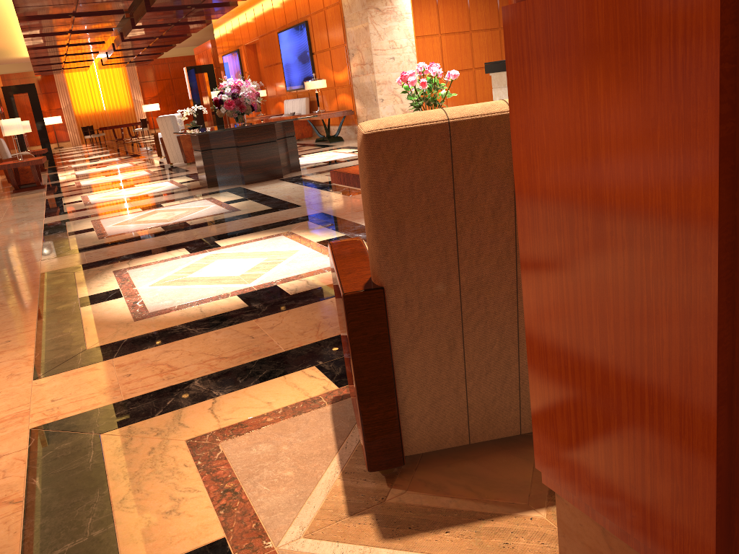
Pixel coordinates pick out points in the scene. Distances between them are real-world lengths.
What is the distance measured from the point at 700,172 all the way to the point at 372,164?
2.72 ft

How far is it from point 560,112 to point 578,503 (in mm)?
640

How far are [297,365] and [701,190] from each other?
6.69 feet

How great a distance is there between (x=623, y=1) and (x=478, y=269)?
900 mm

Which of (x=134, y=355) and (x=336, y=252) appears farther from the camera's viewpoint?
(x=134, y=355)

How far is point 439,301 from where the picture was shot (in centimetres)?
158

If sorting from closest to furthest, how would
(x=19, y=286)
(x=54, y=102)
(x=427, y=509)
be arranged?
(x=427, y=509) → (x=19, y=286) → (x=54, y=102)

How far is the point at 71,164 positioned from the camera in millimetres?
17202

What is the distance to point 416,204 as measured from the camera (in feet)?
4.84

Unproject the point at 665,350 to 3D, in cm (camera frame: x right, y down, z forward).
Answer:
(36, 12, 78)

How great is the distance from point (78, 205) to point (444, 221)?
809cm

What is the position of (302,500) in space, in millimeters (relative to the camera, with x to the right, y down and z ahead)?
(-180, 663, 1703)

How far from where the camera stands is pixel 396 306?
61.7 inches

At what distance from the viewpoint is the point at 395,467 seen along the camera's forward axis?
1.72m

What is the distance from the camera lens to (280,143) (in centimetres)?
862

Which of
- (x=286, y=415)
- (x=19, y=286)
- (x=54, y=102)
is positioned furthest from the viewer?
(x=54, y=102)

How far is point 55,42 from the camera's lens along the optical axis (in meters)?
17.8

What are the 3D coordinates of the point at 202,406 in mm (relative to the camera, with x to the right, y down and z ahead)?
(-604, 561, 2312)

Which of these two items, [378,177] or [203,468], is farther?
[203,468]

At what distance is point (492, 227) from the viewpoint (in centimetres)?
153

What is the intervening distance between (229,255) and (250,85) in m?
4.86

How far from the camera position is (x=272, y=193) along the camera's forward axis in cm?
720

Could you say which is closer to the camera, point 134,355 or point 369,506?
point 369,506
